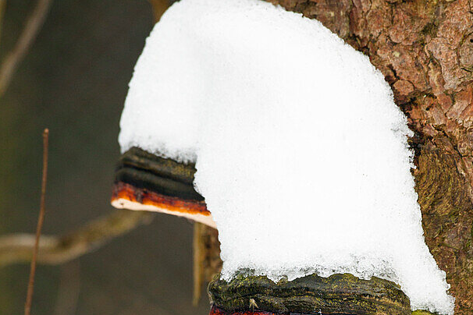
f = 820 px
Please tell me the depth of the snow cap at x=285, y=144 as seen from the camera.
544 millimetres
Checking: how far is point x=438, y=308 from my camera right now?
553 millimetres
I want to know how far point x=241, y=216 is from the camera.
547 millimetres
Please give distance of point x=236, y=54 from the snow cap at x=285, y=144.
85 millimetres
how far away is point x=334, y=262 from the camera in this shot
505 millimetres
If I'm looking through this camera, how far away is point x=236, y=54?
580 millimetres
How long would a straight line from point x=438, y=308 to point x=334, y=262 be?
93 millimetres
